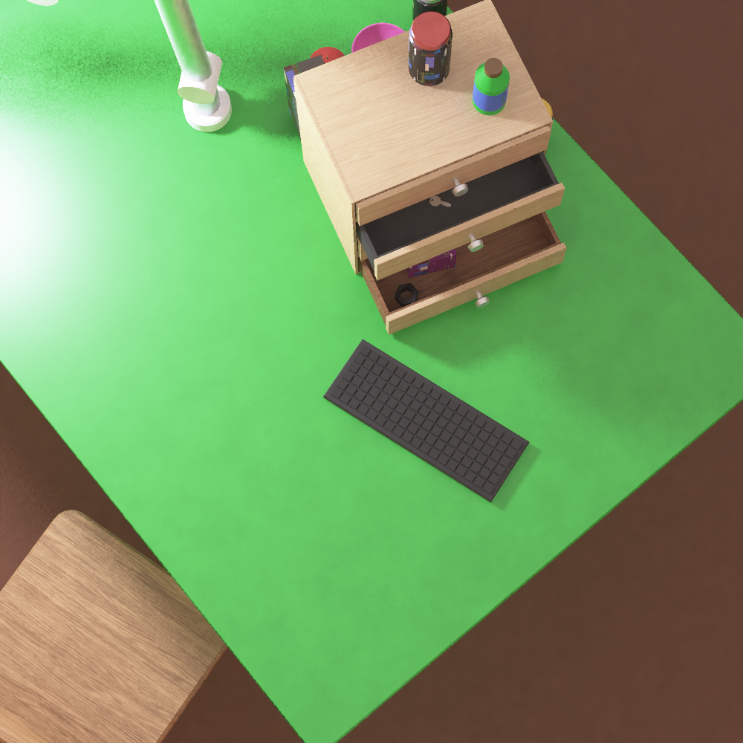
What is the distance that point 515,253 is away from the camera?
299.8 cm

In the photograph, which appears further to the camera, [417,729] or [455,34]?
[417,729]

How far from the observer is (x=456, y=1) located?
161.37 inches

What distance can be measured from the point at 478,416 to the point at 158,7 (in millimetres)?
905

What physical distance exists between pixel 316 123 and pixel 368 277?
33.8 centimetres

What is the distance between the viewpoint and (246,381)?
294.2 centimetres

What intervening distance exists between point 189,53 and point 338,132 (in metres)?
0.33

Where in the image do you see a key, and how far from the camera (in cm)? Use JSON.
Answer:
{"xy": [438, 202], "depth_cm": 284.2}

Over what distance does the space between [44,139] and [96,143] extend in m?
0.10

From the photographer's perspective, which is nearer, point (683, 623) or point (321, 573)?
point (321, 573)

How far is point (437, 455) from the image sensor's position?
2881mm

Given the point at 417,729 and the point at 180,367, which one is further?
the point at 417,729

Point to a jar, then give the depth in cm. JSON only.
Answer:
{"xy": [429, 48], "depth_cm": 259.9}

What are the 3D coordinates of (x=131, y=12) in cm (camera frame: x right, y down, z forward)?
(-47.0, -70.4, 315.9)

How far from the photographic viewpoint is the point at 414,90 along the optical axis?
272.5 centimetres

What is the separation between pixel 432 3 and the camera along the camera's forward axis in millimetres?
3034

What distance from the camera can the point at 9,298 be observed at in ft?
9.82

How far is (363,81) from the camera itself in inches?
107.50

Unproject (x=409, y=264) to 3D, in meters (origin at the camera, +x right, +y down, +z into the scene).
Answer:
(0.065, -0.186, 2.797)
